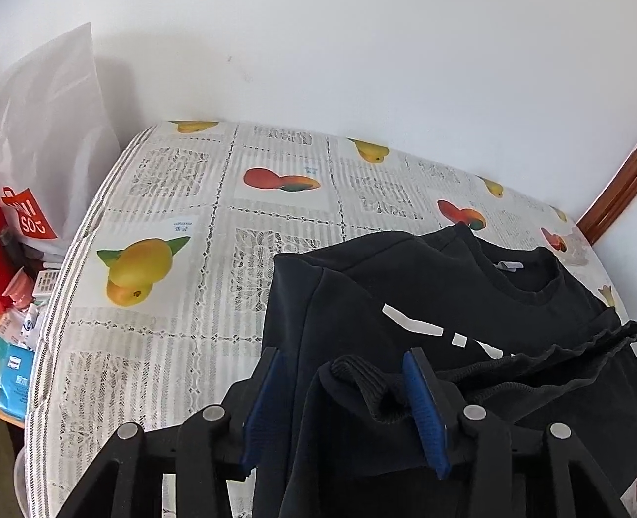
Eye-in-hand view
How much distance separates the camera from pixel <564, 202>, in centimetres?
54.0cm
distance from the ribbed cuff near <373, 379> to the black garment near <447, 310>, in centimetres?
14.2cm
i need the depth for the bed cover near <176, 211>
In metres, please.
0.255m
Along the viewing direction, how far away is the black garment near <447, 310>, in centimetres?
24.0cm
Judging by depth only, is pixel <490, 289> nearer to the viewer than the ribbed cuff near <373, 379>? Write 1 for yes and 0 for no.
0
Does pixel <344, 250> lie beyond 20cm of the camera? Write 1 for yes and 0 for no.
1
